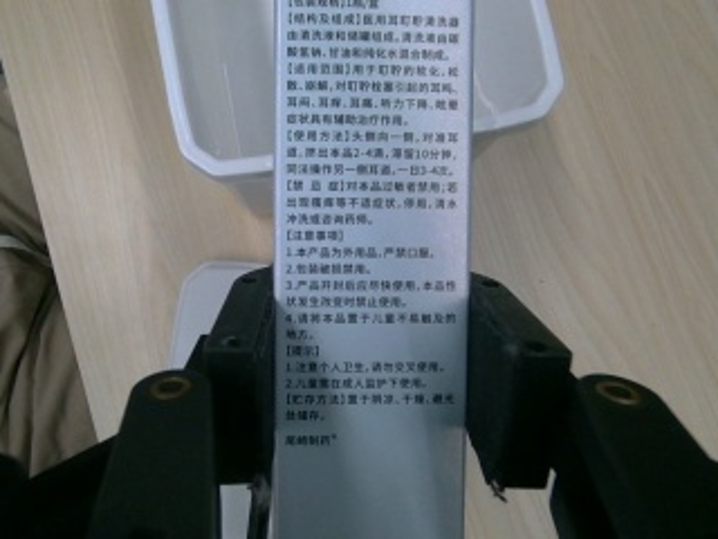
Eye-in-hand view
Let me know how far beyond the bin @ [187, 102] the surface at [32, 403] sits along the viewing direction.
Roughly 16.7 cm farther from the camera.
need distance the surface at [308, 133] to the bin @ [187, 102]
My estimate is 14.8 cm.
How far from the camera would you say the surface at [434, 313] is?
That's 9.3 cm.
